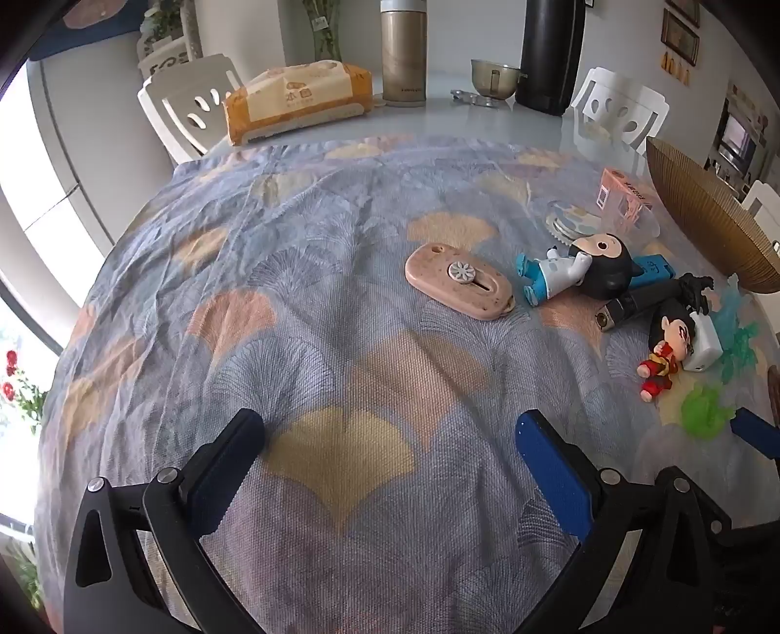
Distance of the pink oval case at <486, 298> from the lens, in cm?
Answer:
~13.8 cm
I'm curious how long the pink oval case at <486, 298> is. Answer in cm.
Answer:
~5.9 cm
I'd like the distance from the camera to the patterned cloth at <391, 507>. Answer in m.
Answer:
~0.095 m
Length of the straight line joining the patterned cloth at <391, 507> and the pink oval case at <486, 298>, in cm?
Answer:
~10.2 cm
